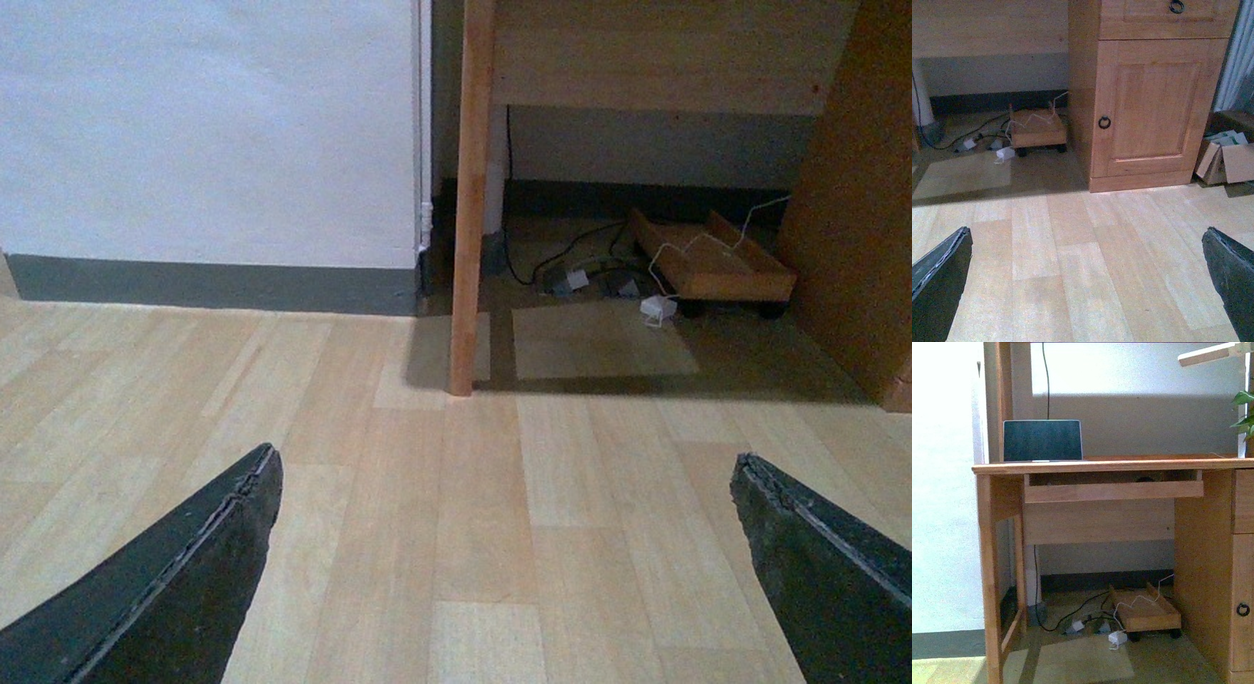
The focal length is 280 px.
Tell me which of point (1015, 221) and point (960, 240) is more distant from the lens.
Point (1015, 221).

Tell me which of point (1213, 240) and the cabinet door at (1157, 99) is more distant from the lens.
The cabinet door at (1157, 99).

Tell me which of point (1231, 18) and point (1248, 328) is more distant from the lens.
Point (1231, 18).

